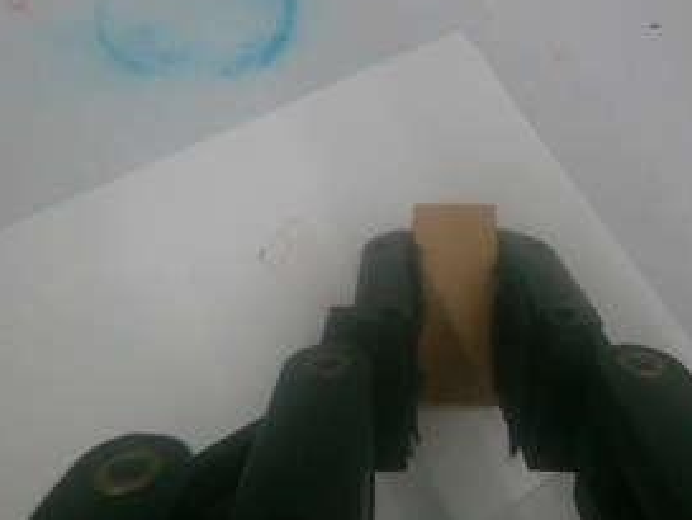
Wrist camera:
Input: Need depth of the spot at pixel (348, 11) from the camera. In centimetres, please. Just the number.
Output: 14.1
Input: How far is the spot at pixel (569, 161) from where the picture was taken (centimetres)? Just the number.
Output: 12.6
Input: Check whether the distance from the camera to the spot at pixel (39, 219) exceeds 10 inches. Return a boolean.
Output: false
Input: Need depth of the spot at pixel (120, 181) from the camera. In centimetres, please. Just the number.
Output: 12.6
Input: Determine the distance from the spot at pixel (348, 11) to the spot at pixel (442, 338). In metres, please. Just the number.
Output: 0.092
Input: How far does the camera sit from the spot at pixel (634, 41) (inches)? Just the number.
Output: 5.4
